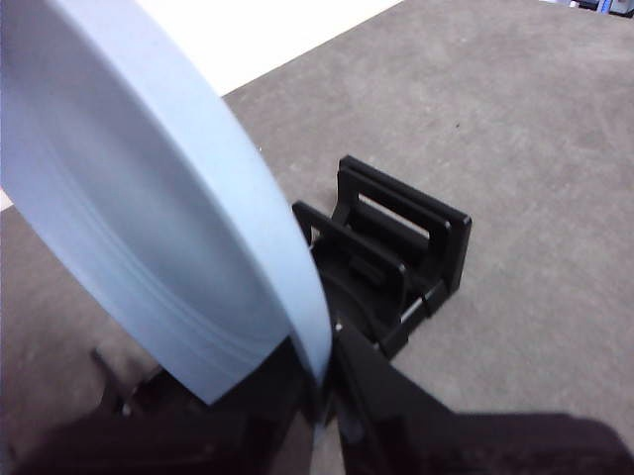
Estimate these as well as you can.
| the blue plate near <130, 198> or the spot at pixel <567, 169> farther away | The spot at pixel <567, 169>. |
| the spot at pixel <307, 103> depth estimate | 589 millimetres. |
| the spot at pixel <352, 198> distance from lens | 386 millimetres. |
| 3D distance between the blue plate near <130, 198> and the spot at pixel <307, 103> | 479 millimetres. |
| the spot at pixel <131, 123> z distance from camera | 112 millimetres. |
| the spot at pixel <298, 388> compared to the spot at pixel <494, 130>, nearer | The spot at pixel <298, 388>. |
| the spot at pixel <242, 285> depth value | 136 millimetres. |
